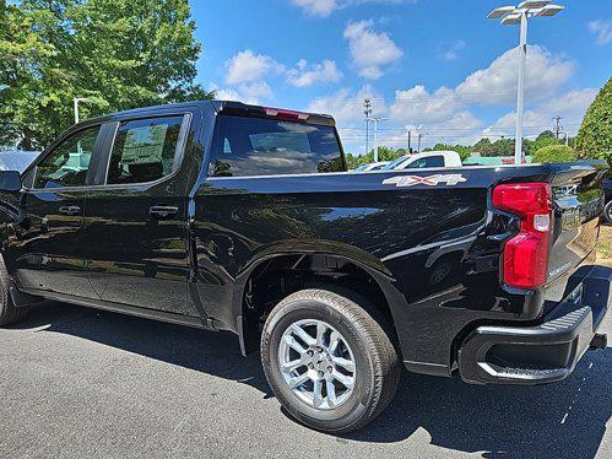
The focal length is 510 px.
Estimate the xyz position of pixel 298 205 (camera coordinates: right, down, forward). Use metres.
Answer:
(-0.04, -0.13, 2.85)

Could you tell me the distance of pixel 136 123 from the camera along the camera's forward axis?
150 inches

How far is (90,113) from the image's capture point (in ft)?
79.0

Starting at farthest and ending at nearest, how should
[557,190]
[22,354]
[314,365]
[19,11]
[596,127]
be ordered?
[19,11], [596,127], [22,354], [314,365], [557,190]

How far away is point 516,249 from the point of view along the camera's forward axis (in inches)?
91.5

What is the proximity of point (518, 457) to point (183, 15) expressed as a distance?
138 ft

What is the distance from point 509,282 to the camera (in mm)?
2348

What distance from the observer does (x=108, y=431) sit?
9.54 feet

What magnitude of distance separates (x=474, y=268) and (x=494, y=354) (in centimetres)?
43

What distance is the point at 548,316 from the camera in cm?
247

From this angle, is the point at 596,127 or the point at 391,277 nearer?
the point at 391,277

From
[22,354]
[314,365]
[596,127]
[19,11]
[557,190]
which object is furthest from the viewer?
[19,11]

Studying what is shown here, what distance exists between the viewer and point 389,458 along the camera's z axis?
2.69m

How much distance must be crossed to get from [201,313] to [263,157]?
118 cm

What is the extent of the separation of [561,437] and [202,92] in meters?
39.1

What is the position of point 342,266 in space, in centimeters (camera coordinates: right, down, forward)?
(21, 22, 301)

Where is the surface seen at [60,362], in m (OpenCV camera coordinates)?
(-1.99, 1.08, 3.98)

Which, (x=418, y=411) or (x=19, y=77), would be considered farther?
(x=19, y=77)

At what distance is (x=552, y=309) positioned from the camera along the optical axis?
252 centimetres

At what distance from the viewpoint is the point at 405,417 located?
314 cm

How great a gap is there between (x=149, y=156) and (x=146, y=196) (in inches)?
13.4

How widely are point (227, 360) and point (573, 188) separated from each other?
9.00 feet

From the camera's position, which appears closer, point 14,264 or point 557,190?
point 557,190
